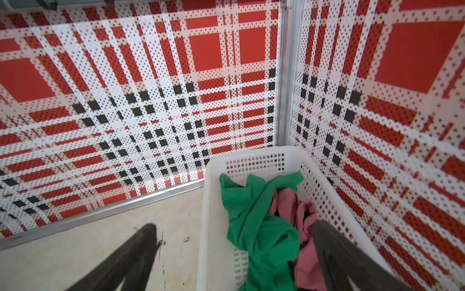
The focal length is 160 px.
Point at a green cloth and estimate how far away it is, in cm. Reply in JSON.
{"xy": [262, 233], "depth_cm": 29.4}
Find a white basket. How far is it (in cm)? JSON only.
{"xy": [223, 263], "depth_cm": 31.2}
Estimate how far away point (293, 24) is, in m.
0.377
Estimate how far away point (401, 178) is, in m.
0.250
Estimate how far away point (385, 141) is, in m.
0.261
